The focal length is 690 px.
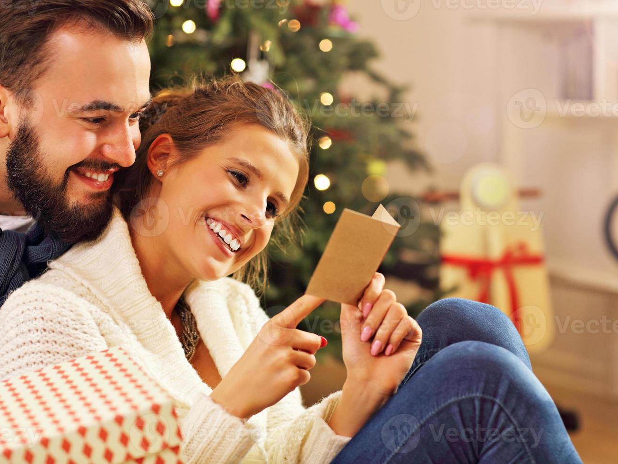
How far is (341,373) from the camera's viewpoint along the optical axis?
2.93m

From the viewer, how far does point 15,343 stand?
3.07ft

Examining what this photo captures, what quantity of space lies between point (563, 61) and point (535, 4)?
0.84ft

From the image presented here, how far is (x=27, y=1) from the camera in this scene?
3.45ft

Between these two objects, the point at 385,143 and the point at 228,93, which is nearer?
the point at 228,93

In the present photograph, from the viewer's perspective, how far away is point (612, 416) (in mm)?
2506

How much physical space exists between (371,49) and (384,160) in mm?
374

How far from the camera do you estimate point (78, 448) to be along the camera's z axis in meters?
0.71

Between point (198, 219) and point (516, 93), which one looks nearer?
point (198, 219)

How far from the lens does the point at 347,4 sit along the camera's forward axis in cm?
335

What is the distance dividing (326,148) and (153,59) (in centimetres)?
56

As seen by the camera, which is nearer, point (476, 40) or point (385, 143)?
point (385, 143)

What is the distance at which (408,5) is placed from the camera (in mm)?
3216

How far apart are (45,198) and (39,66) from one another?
20 centimetres

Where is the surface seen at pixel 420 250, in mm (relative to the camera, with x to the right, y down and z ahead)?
(381, 64, 2352)

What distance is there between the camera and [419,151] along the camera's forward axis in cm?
250

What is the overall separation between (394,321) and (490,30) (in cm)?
236

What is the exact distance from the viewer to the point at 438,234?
2343mm

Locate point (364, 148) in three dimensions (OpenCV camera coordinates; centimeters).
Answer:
(17, -26, 213)

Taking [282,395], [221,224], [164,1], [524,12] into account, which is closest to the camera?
[282,395]

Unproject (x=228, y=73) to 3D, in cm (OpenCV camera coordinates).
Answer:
(-24, -46, 202)

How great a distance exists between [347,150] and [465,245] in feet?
2.02

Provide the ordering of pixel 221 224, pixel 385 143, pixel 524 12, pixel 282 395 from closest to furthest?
pixel 282 395, pixel 221 224, pixel 385 143, pixel 524 12
